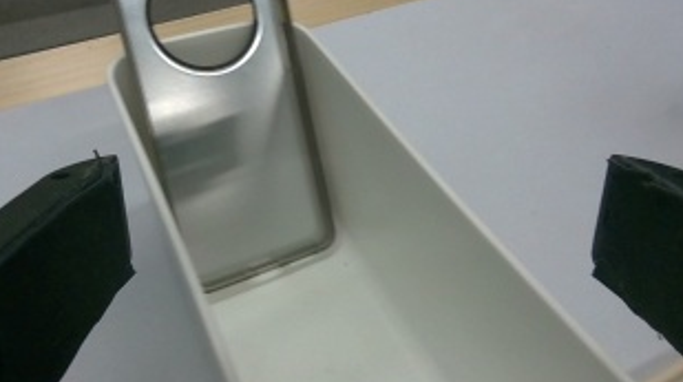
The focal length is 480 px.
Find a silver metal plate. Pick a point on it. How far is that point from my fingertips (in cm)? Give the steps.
Where the fingertips would meet: pixel (363, 169), depth ≈ 11.4 cm
Silver metal plate: pixel (230, 131), depth ≈ 23.4 cm
Ahead = object depth - fingertip depth = 23.4 - 11.4 = 12.0 cm
Right of the fingertips ≈ -5.4 cm
Down from the fingertips ≈ -1.0 cm
Straight-line distance = sqrt(ahead^2 + right^2 + down^2) = sqrt(12.0^2 + (-5.4)^2 + (-1.0)^2) = 13.2 cm
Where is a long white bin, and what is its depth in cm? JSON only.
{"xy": [410, 316], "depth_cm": 22.2}
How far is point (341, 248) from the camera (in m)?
0.260
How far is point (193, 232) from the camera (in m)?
0.230
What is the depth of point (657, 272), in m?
0.078
